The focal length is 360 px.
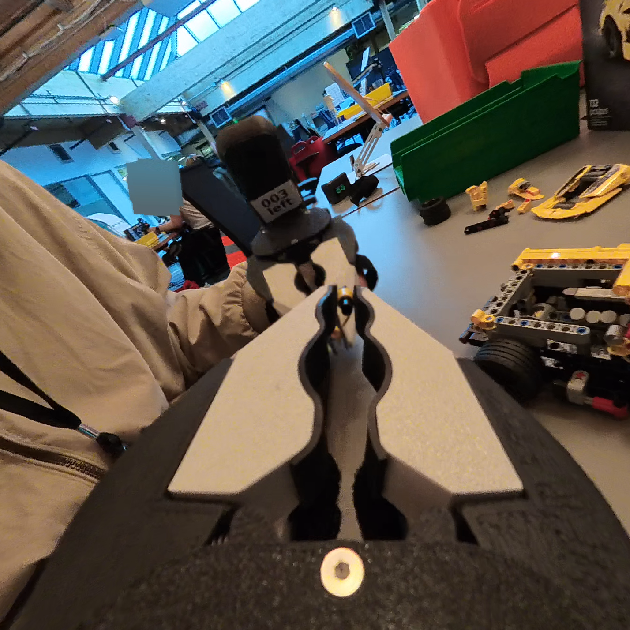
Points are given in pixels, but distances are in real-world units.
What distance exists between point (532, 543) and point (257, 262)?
27.1cm

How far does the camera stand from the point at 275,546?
52 millimetres

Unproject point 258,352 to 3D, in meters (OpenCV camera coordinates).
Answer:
(-0.015, 0.011, 0.099)

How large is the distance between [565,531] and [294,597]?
1.72 inches

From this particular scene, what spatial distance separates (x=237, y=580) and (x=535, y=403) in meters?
0.23

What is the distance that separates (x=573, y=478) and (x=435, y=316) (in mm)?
305

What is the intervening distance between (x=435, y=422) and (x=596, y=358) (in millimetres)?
176

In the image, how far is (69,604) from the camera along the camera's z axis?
52mm

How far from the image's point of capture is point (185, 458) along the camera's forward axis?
0.07 meters

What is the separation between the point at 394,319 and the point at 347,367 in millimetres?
257

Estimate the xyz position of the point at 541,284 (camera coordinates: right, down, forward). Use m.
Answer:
(0.173, -0.022, 0.255)

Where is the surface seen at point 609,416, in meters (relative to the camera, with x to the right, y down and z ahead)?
(0.171, 0.059, 0.187)

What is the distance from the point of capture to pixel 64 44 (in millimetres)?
4605

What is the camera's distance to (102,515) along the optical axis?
0.06 meters

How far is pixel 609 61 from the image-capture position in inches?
17.58

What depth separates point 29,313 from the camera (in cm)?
31.9

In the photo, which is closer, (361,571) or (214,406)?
(361,571)

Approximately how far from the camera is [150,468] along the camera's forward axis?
0.07 m

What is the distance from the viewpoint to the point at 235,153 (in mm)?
266
